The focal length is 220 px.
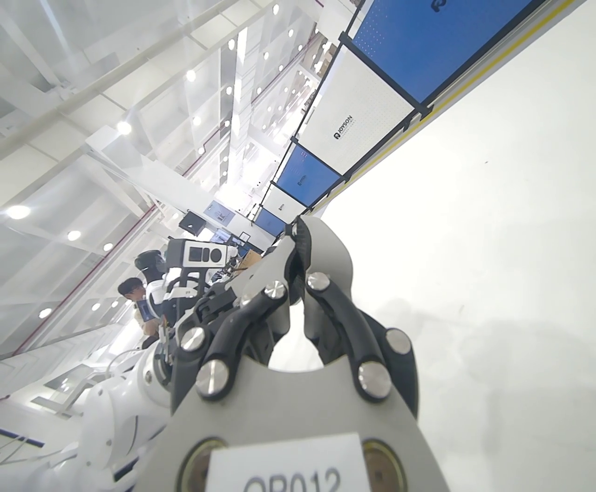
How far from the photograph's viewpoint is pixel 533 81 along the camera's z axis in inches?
9.64

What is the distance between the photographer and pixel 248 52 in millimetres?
6243

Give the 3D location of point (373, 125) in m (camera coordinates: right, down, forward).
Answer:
(0.813, -1.231, 2.375)

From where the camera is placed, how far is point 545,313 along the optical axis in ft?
0.423

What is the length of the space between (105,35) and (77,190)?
3484mm

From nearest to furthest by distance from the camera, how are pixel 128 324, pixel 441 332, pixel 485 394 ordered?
pixel 485 394
pixel 441 332
pixel 128 324

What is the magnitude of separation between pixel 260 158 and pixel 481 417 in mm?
8409

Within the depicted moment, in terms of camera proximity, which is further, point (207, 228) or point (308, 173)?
point (207, 228)

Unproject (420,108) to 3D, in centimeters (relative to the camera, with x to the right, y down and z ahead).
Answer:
(116.9, -122.8, 206.6)

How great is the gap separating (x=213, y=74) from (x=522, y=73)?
25.470 feet

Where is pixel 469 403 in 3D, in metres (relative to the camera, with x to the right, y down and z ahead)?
(0.108, 0.110, 0.135)

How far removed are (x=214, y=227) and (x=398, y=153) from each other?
17.316 ft

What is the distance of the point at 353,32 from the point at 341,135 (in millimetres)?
952

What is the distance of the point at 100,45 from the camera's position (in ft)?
13.781

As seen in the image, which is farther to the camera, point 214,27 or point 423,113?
point 214,27

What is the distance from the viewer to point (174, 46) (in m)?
4.923

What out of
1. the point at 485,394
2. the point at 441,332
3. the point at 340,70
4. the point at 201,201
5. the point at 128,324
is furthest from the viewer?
the point at 128,324

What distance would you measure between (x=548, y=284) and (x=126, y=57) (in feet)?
23.922

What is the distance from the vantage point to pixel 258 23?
19.679 ft

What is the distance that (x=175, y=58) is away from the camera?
491.6 cm

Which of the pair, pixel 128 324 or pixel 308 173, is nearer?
pixel 308 173

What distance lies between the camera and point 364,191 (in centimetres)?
54.3

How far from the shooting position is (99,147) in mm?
4253
